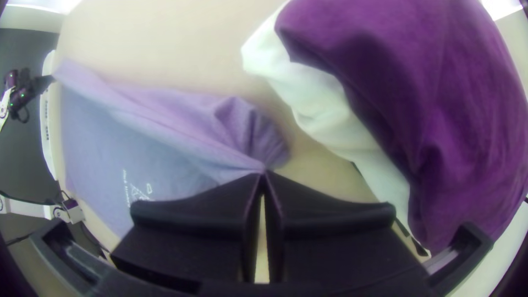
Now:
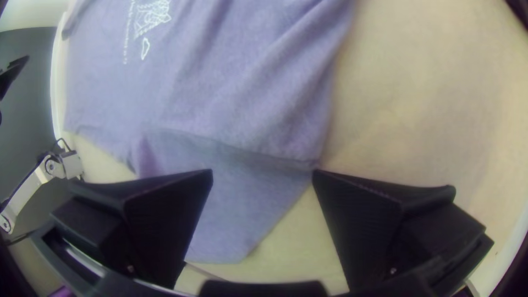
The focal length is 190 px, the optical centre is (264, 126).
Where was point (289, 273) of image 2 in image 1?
out of view
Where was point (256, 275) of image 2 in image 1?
out of view
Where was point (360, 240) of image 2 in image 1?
on the gripper
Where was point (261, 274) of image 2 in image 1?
out of view
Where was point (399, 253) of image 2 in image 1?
on the gripper
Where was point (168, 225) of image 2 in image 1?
on the gripper
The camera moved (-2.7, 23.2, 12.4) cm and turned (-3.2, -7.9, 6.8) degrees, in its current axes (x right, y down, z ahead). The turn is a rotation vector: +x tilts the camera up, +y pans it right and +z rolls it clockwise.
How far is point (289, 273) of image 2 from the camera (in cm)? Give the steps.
Match in image 1: out of view, so can't triangulate
Estimated depth ≈ 14.5 cm
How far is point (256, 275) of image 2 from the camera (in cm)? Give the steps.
Match in image 1: out of view, so can't triangulate
Estimated depth ≈ 16.0 cm
